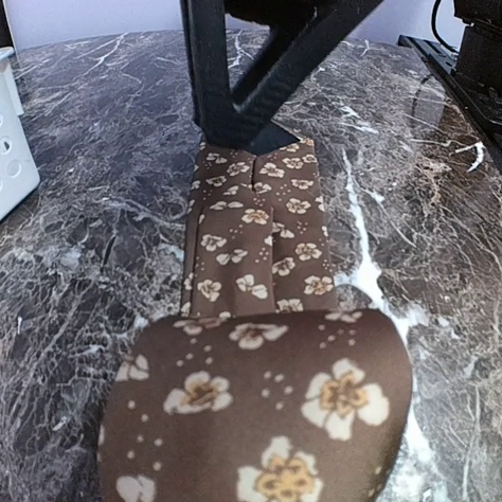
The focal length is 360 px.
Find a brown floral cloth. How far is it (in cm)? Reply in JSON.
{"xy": [258, 258], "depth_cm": 14.2}
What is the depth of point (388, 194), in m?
0.18
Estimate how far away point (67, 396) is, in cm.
11.3
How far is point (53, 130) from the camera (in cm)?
24.6
